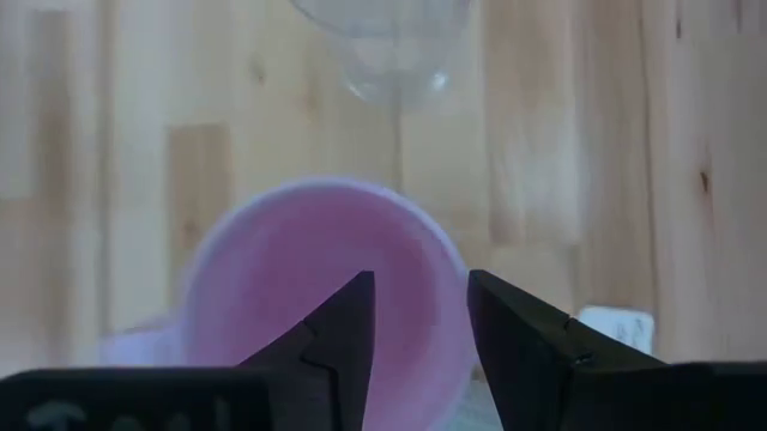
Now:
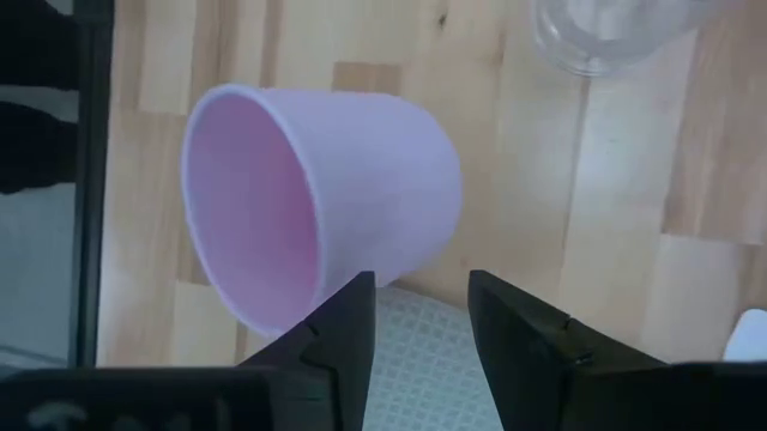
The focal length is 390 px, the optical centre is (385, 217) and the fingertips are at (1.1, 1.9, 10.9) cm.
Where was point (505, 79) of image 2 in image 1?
[322, 118]
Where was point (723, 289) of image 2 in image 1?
[558, 290]
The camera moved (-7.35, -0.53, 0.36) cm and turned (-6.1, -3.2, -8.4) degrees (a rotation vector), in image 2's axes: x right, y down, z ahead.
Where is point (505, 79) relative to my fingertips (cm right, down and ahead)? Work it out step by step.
In image 1: (322, 118)
Lens distortion: small
With the camera's turn undone = (322, 118) rotated by (6.1, 3.2, 8.4) degrees = (361, 66)
Shift in x = 361 − 505 = -144 px
Pixels from centre = 361 − 385 = -24 px
Depth = (focal length × move right − pixels from centre × move ahead) ÷ shift = (390 × (-7.35) − (-24) × 0.36) ÷ (-144) = (-2866.5 − (-8.64)) ÷ (-144) = -2857.86 ÷ (-144) = 19.8 cm
Right of the camera = (x − centre x) × depth ÷ focal length = (505 − 385) × 19.8 ÷ 390 = 6.1 cm
Down from the camera = (y − centre y) × depth ÷ focal length = (79 − 217) × 19.8 ÷ 390 = -7.0 cm
Offset = (right, down, depth) − fingertips = (6.1, -7.0, 19.8) − (1.1, 1.9, 10.9) = (5.0, -8.9, 8.9) cm
Between the fingers? no
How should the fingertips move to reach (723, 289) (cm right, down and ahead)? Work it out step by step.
In image 1: (558, 290)
Lens distortion: small
With the camera's turn undone = (558, 290) rotated by (6.1, 3.2, 8.4) degrees = (572, 275)
Shift in x = 572 − 723 = -151 px
Pixels from centre = 572 − 385 = 187 px
Depth = (focal length × move right − pixels from centre × move ahead) ÷ shift = (390 × (-7.35) − 187 × 0.36) ÷ (-151) = (-2866.5 − 67.32) ÷ (-151) = -2933.82 ÷ (-151) = 19.4 cm
Right of the camera ≈ 17.1 cm
Down from the camera ≈ 3.7 cm
Offset = (right, down, depth) − fingertips = (17.1, 3.7, 19.4) − (1.1, 1.9, 10.9) = (16.0, 1.8, 8.5) cm
Between the fingers? no
